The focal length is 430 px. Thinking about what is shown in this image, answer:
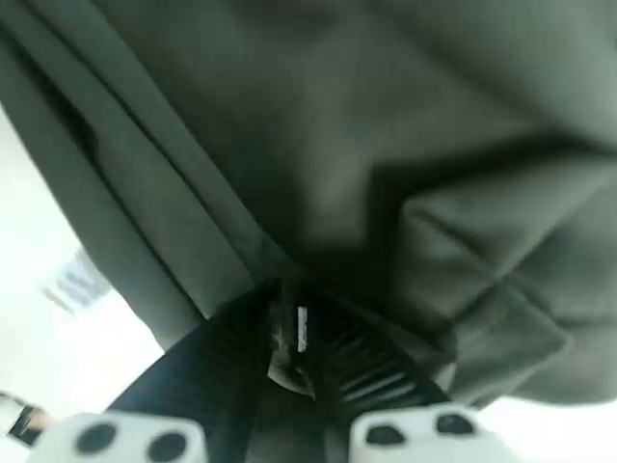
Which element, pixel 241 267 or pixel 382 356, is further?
pixel 241 267

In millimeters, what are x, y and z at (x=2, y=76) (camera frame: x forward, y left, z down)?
(125, 91, -45)

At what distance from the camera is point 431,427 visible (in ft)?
0.243

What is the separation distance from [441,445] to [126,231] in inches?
4.79

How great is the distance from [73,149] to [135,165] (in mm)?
20

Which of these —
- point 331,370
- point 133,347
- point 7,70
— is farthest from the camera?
point 133,347

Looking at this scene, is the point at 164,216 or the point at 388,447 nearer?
the point at 388,447

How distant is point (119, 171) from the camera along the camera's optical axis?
13.9 centimetres

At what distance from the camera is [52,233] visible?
0.513 ft

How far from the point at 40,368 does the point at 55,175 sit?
11.2 centimetres

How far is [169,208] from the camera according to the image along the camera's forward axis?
14.2 centimetres

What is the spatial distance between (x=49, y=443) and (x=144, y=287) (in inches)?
3.78

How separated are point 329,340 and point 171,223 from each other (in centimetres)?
7.2

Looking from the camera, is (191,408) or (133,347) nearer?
(191,408)

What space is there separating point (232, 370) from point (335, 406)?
0.078 feet

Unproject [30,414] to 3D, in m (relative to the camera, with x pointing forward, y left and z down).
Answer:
(0.220, 0.146, 0.093)

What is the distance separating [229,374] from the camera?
9.2 centimetres

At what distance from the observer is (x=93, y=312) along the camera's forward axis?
0.176 meters

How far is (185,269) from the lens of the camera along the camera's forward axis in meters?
0.152

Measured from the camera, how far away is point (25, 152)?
14.0 centimetres

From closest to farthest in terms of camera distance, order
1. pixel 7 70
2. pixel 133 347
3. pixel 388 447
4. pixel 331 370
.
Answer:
1. pixel 388 447
2. pixel 331 370
3. pixel 7 70
4. pixel 133 347

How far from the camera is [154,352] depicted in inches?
7.19

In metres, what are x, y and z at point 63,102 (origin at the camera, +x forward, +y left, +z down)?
(0.131, 0.076, -0.039)
